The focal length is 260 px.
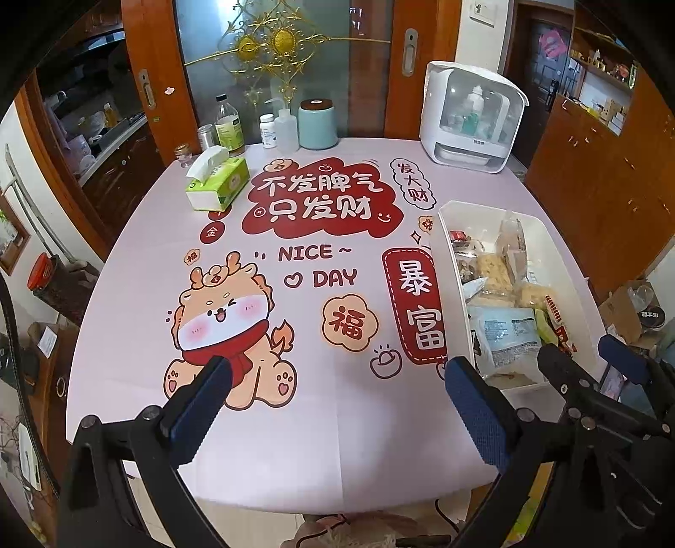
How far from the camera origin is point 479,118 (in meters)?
0.507

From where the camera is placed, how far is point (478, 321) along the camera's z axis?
29.9 cm

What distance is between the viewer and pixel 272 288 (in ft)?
1.327

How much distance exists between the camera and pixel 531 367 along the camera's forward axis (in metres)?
0.267

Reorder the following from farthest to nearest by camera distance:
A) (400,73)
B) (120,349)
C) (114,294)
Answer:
(400,73) → (114,294) → (120,349)

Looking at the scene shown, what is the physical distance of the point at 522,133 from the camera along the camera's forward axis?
206.0 centimetres

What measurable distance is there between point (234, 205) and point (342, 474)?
0.541 metres

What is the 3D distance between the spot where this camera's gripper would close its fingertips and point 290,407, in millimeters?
219

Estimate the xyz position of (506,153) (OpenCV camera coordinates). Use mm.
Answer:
(484, -375, 544)

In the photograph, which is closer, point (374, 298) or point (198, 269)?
point (374, 298)

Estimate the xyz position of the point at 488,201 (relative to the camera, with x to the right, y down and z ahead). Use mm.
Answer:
(385, -212, 546)

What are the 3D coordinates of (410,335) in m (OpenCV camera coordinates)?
(0.108, 0.072, 0.360)

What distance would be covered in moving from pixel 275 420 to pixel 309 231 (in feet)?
1.074

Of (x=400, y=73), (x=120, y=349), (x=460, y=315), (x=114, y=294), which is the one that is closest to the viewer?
(x=460, y=315)

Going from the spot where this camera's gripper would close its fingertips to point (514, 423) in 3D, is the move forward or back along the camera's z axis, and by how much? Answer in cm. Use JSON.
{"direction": "back", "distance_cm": 7.1}

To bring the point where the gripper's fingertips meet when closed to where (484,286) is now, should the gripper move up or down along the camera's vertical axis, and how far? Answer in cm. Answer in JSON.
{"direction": "up", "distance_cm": 3.4}

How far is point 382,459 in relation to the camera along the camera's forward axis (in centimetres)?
26.6

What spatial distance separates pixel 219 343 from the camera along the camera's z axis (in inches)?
13.79

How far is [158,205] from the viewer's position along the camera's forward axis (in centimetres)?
55.0

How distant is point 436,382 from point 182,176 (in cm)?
80.7

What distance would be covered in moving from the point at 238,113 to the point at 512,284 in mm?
788

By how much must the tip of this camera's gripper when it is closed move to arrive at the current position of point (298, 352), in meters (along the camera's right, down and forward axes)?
(-0.051, 0.057, 0.217)

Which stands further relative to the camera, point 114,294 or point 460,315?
point 114,294

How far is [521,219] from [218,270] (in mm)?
578

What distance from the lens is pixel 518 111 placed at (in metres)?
0.438

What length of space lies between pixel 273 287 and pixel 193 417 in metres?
0.340

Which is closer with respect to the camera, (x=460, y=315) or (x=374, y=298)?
(x=460, y=315)
